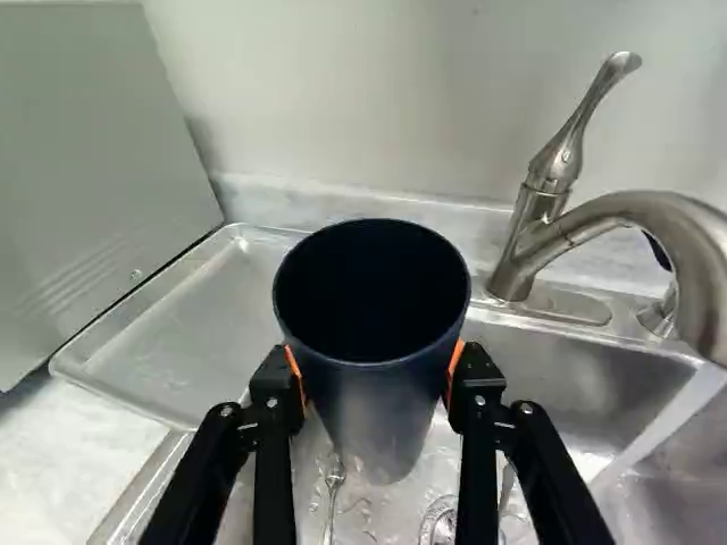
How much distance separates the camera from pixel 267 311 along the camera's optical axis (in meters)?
0.355

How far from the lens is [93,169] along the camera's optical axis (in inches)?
11.07

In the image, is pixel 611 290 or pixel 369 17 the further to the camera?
pixel 611 290

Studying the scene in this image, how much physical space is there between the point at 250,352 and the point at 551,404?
0.418 m

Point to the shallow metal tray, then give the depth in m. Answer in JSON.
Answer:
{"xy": [187, 323], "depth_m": 0.341}

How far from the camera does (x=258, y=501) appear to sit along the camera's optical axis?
85 millimetres

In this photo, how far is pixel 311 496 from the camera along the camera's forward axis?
0.376 m

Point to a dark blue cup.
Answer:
(381, 419)

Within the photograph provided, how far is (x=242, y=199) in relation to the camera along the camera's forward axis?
1.590 feet

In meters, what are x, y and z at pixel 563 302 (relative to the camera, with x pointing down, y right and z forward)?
(0.025, 0.252, 0.355)

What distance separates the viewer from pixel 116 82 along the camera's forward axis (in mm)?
283

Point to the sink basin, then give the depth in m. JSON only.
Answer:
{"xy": [569, 365], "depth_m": 0.347}

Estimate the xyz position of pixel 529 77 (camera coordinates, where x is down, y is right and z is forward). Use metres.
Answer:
(-0.236, 0.178, 0.303)

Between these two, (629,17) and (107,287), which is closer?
(629,17)

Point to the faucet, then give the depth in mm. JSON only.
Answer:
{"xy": [636, 210], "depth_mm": 166}

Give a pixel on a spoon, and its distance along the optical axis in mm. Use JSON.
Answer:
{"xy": [334, 477], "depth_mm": 391}

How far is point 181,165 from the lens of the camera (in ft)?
1.252

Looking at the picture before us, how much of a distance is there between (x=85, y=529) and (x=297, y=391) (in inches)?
9.59

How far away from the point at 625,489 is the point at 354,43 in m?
0.689

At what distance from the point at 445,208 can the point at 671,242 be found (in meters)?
0.285

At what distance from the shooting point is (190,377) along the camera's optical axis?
11.14 inches

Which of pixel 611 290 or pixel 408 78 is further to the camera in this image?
pixel 611 290
